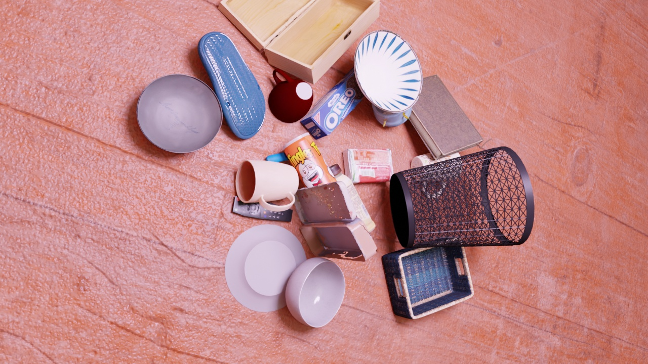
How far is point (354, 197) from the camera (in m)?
0.97
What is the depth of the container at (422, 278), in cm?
105.7
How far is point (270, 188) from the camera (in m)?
0.86
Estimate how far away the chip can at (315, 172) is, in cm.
94.2
